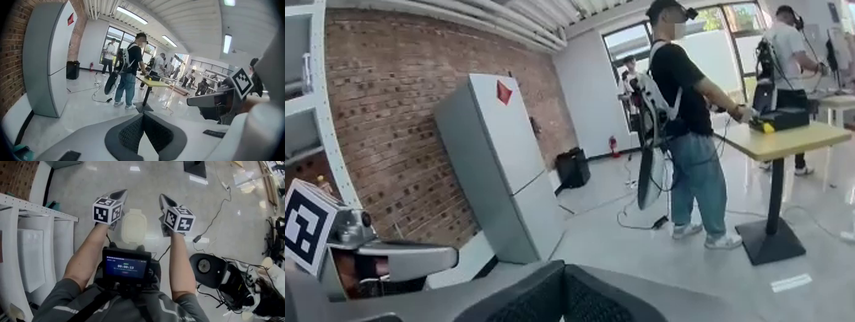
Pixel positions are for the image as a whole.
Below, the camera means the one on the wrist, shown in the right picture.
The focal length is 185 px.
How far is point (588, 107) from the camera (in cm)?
372.4
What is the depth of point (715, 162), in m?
0.854
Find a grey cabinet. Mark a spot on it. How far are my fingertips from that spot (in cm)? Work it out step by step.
Where the fingertips would meet: pixel (558, 260), depth ≈ 10.7 cm
Grey cabinet: pixel (499, 168), depth ≈ 116.2 cm
Forward = object depth − fingertip depth = 116.2 − 10.7 = 105.5 cm
Right of the fingertips ≈ -44.5 cm
Down from the fingertips ≈ -8.2 cm
Straight-line distance = √(forward² + right² + down²) = √(105.5² + (-44.5)² + (-8.2)²) = 114.8 cm
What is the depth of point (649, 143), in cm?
99.2
